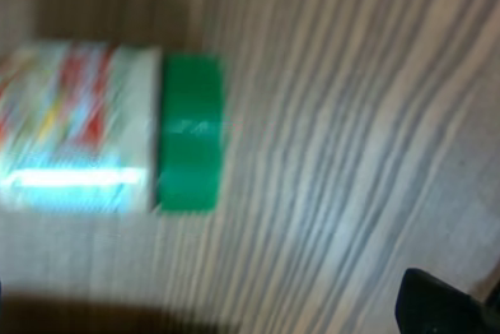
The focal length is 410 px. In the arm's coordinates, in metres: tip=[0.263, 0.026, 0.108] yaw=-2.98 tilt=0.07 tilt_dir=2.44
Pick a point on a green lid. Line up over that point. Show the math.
Green lid: pixel (192, 74)
Spot straight below the gripper: (191, 153)
Error right in the image ~ 0.001 m
Error up in the image ~ 0.021 m
Image right, in the arm's axes = (cos(yaw), sin(yaw)) = (cos(-2.98), sin(-2.98)) = (-0.987, -0.161)
Image up, in the arm's axes = (-sin(yaw), cos(yaw)) = (0.161, -0.987)
Move = error right * image right + error up * image up = 0.001 * (-0.987, -0.161) + 0.021 * (0.161, -0.987) = (0.002, -0.021) m
Target = tip + move = (0.263, 0.026) + (0.002, -0.021) = (0.265, 0.005) m
Length of the move = sqrt(0.002**2 + (-0.021)**2) = 0.021 m
Already lined up (within 0.02 m)? 0.021 >= 0.02, so no
